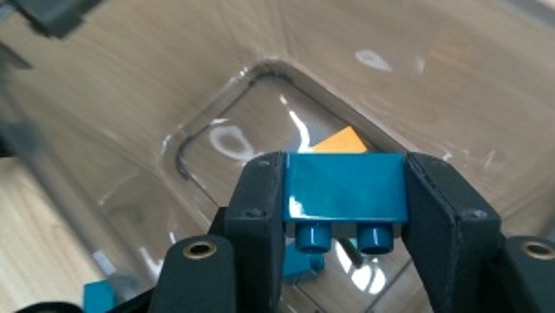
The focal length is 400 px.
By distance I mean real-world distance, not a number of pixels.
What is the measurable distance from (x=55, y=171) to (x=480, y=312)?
0.451 ft

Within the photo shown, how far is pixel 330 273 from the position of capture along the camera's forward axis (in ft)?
0.761

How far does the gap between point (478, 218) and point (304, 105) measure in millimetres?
226

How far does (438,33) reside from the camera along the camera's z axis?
17.7 centimetres

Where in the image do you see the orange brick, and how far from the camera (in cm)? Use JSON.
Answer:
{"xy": [341, 141], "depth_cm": 22.4}

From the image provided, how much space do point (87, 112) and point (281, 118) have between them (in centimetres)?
12.1

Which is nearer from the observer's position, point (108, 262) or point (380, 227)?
point (380, 227)

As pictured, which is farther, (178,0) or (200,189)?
(200,189)

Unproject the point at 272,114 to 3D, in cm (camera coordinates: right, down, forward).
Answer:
(-0.3, -3.0, 28.7)

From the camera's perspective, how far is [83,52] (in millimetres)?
222

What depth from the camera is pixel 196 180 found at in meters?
0.277

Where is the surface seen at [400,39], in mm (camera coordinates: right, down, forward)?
(64, -61, 202)

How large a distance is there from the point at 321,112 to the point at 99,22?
144 mm

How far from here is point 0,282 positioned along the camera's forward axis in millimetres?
277

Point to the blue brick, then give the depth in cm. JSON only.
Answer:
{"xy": [345, 187], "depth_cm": 8.6}

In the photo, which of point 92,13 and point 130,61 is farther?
point 130,61

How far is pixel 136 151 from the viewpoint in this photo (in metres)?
0.292

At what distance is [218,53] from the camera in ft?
0.965

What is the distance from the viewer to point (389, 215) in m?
0.083
